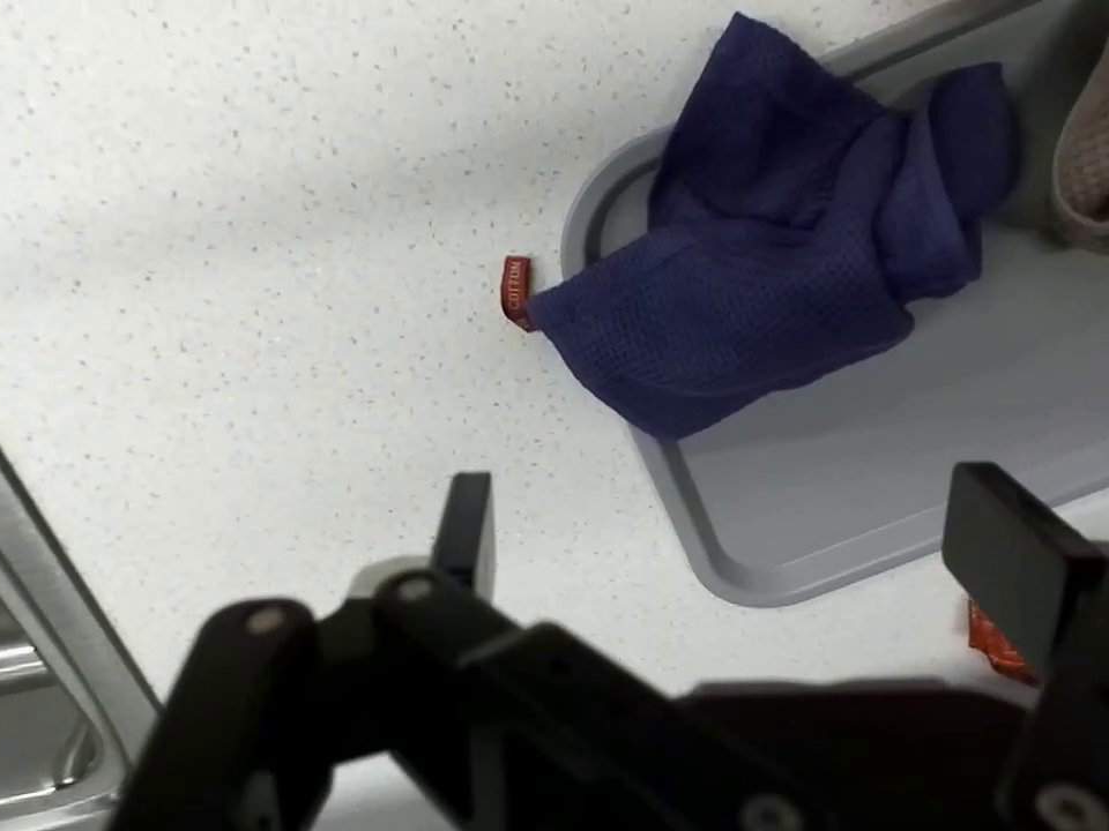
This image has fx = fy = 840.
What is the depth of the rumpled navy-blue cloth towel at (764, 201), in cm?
35.4
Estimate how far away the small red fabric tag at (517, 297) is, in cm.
42.6
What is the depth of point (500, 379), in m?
0.436
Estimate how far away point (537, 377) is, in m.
0.438
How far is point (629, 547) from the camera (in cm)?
50.3
